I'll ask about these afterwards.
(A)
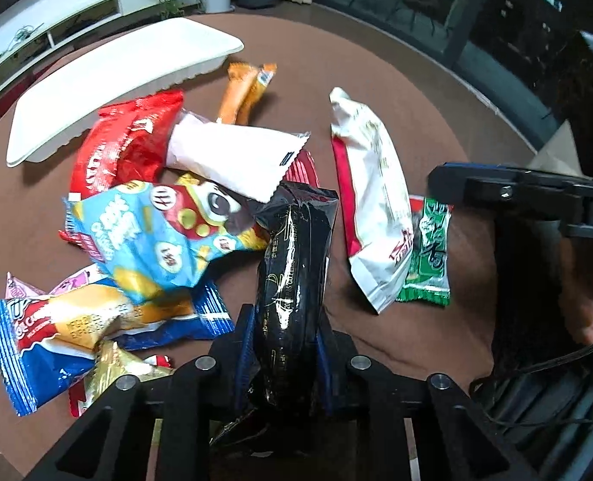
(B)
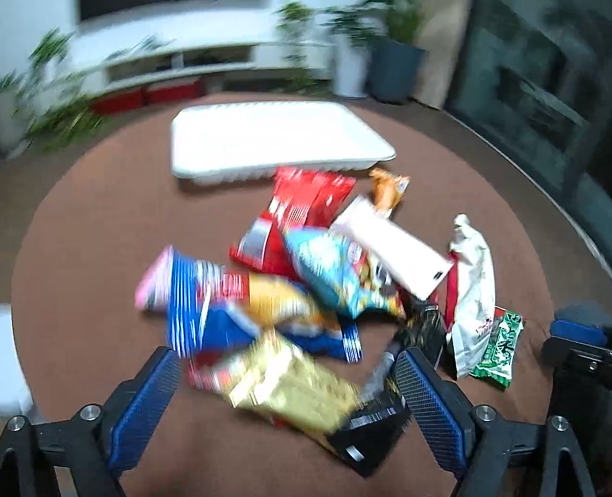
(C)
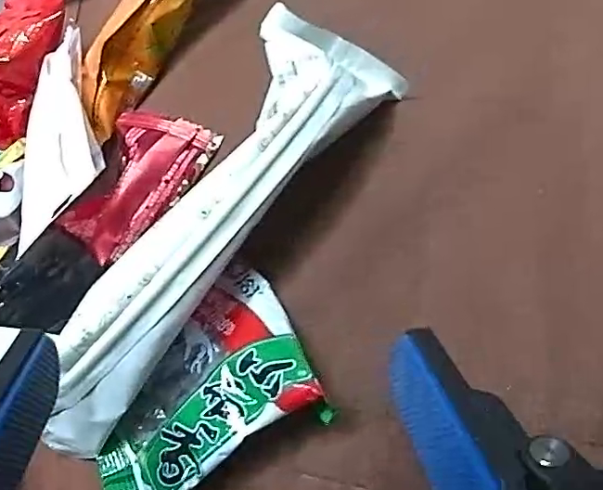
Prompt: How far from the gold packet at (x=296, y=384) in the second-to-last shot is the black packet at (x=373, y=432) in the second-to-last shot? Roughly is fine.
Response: 0.05m.

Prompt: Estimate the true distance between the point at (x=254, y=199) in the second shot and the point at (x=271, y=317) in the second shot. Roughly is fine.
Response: 0.16m.

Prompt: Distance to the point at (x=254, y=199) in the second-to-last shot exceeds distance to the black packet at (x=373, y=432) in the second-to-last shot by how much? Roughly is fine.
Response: 0.17m.

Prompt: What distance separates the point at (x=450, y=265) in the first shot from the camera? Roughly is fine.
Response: 0.16m.

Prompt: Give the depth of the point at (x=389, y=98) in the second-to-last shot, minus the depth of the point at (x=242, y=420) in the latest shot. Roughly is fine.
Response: 1.83m.

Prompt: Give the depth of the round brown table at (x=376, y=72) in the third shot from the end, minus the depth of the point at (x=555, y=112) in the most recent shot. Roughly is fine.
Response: 0.10m.

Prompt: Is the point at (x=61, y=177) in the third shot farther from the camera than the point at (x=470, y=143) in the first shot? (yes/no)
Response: No.

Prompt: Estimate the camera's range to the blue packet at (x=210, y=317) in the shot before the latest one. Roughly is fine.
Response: 0.16m.

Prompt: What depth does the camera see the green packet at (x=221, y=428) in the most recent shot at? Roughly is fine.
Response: 0.14m.

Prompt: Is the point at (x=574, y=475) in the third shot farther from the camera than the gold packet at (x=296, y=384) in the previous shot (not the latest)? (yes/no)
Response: No.

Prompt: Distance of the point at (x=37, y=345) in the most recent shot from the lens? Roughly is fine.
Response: 0.10m.

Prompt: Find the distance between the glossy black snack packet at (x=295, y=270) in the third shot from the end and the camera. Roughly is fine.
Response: 0.10m.

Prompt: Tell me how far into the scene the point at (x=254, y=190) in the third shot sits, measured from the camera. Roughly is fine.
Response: 0.15m.

